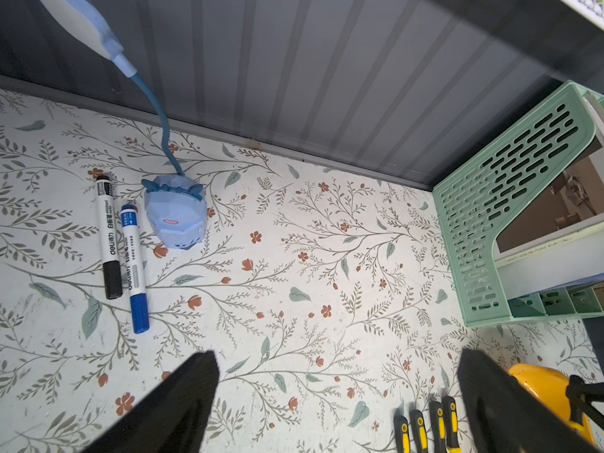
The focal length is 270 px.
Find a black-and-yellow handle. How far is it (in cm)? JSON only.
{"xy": [448, 403], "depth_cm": 38.1}
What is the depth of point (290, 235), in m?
0.407
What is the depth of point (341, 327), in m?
0.380
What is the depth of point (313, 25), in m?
0.315
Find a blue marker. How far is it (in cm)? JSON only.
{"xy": [134, 264], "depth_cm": 30.5}
